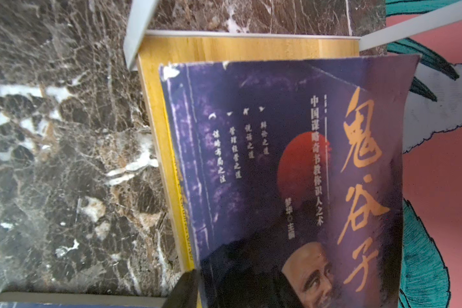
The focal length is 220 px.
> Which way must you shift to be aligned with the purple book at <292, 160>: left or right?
right
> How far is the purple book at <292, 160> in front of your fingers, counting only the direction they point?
37 mm
